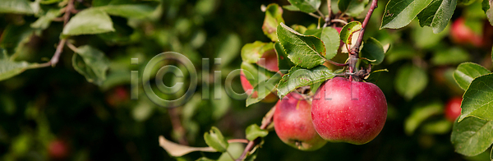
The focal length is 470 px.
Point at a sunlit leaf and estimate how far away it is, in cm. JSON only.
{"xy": [302, 79], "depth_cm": 45.9}
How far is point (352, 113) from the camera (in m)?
0.46
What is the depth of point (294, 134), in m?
0.56
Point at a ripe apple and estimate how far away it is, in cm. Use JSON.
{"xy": [348, 111], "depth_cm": 46.4}
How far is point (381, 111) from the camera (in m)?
0.47
